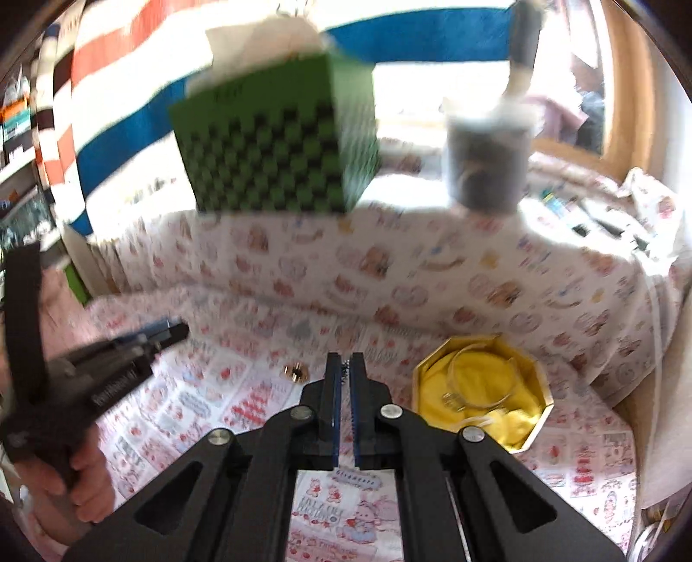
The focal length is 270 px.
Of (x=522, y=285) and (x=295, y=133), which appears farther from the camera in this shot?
(x=522, y=285)

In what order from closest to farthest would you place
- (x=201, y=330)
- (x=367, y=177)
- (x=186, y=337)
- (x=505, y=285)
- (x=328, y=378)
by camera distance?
(x=328, y=378)
(x=186, y=337)
(x=505, y=285)
(x=367, y=177)
(x=201, y=330)

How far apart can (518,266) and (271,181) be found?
22.0cm

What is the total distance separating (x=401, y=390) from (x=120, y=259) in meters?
0.600

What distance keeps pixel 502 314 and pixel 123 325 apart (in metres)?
0.557

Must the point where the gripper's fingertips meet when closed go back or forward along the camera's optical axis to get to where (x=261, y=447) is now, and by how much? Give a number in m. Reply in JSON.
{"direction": "back", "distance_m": 0.069}

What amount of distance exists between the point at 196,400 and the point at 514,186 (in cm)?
36.4

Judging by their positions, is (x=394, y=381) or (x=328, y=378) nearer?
(x=328, y=378)

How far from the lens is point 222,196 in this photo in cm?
22.6

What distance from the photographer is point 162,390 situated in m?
0.236

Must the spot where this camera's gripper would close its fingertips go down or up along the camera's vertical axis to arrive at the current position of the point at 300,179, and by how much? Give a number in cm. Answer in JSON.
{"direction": "up", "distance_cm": 12.4}

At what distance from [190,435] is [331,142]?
0.284 m

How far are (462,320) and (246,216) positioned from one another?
25.3 cm

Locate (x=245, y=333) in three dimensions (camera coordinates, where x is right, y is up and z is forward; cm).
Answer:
(-11.9, -5.0, 30.1)

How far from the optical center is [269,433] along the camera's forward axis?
67 millimetres

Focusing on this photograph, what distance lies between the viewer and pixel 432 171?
0.265 metres

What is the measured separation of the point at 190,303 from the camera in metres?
0.353

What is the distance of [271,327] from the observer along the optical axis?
0.307m

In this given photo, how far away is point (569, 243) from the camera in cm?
16.1

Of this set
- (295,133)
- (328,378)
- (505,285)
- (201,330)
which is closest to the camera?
(328,378)

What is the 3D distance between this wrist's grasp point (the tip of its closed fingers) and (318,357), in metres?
0.150

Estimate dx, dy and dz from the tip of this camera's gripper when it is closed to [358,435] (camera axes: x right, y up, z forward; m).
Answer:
(0.003, -0.007, -0.057)

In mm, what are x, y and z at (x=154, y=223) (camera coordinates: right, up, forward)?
(-296, 106, 325)

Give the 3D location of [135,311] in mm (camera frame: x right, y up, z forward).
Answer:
(-373, -36, 364)

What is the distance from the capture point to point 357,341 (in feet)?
0.934

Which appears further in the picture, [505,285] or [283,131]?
[505,285]

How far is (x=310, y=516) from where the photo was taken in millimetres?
147
